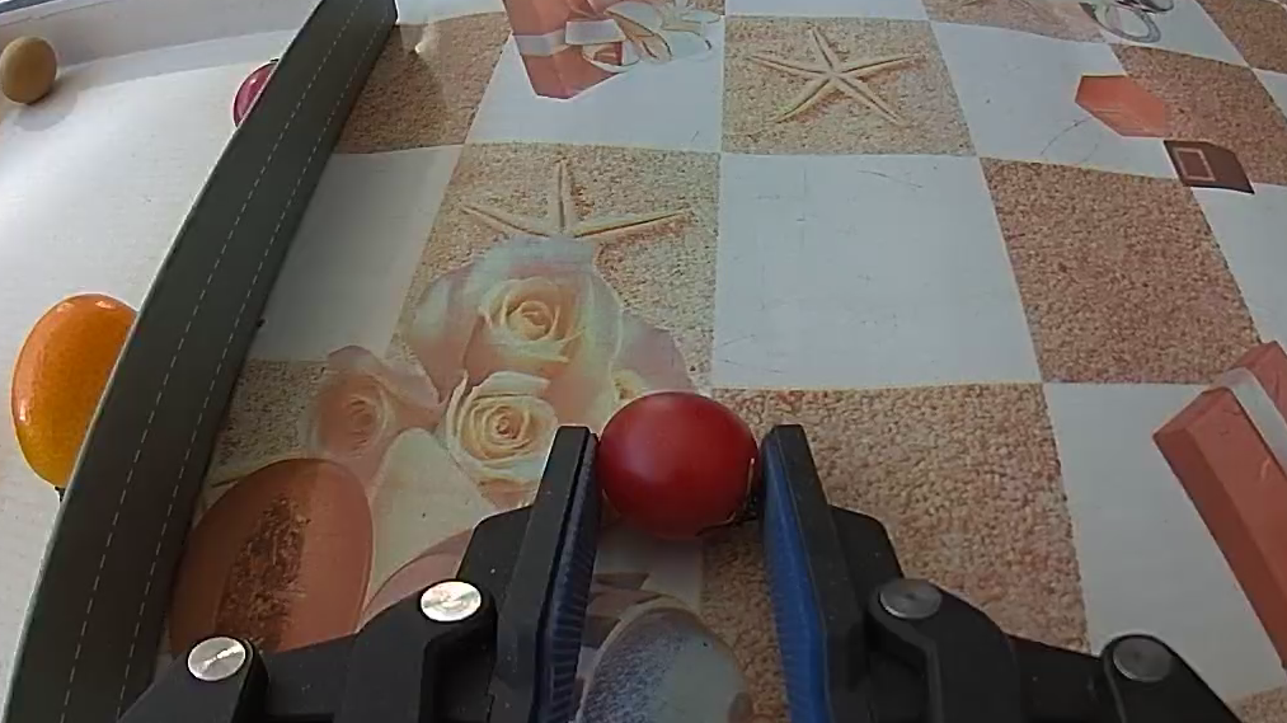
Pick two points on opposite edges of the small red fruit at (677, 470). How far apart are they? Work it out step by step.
Real span ~ 2.3 cm
Edge pixels: (677, 391), (677, 540)
Apparent span = 540 - 391 = 149 px
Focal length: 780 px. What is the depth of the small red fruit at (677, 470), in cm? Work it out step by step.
Depth = focal length * real span / apparent span = 780 * 2.3 / 149 = 12.0 cm
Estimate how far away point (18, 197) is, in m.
0.181
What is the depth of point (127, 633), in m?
0.094
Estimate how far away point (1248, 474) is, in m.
0.120
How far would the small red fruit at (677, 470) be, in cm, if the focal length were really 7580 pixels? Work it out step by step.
Depth = focal length * real span / apparent span = 7580 * 2.3 / 149 = 117.0 cm
